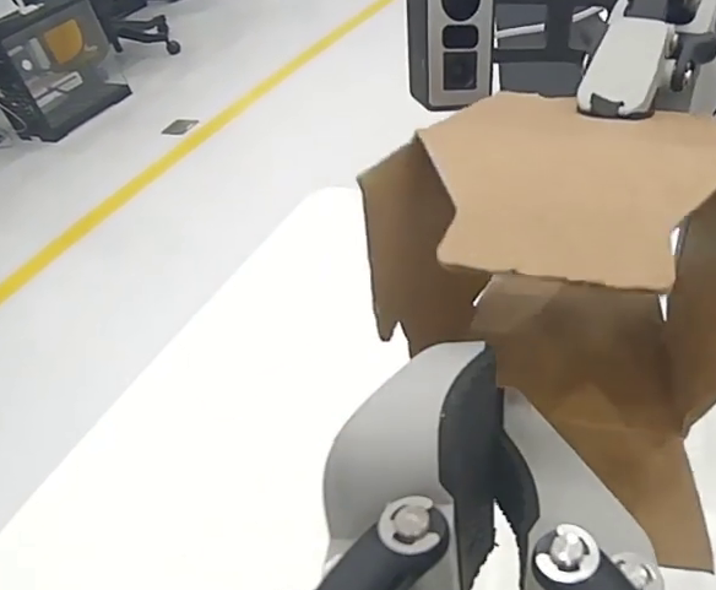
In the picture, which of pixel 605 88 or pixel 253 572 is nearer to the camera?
pixel 605 88

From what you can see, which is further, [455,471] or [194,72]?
[194,72]

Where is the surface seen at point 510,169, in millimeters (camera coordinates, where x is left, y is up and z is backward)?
(-32, 27, -126)

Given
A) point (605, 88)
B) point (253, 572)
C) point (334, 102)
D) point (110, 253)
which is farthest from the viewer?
point (334, 102)

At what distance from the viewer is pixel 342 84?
273.7cm

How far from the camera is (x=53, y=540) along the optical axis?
0.44 m

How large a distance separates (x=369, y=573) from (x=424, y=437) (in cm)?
2.9

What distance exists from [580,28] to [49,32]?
3.01m

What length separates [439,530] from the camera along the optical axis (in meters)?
0.08

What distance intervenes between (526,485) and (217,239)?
194.4 centimetres

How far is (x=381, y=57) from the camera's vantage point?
2.89 metres

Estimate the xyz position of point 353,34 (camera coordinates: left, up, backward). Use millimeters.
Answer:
(7, 1275, -3187)

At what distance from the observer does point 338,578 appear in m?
0.08

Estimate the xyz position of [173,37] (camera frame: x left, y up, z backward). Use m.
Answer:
(0.969, 1.366, -3.629)

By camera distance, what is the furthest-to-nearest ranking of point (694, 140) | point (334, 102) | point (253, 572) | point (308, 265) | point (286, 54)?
point (286, 54) > point (334, 102) > point (308, 265) > point (253, 572) > point (694, 140)

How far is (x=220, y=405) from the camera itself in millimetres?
506

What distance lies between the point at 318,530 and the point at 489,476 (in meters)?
0.31

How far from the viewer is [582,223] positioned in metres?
0.10

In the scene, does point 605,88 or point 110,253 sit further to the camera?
point 110,253

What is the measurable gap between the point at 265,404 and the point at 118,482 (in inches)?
4.83

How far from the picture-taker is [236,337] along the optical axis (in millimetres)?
566

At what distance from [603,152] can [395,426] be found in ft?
0.27

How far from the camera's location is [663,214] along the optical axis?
4.20 inches
